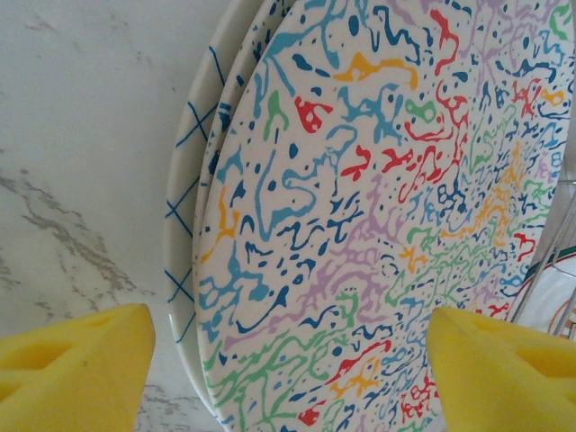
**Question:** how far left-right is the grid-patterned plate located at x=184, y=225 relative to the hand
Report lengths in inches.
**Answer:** Roughly 1.1 inches to the left.

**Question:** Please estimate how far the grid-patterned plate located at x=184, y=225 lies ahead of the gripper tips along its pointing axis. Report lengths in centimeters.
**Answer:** About 1.0 centimeters.

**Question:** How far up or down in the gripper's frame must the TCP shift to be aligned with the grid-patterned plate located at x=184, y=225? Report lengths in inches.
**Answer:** It's 1.0 inches up.

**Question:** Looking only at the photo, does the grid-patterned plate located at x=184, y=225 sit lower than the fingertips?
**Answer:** No.

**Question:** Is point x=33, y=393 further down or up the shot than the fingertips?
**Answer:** In the shot, point x=33, y=393 appears further down.

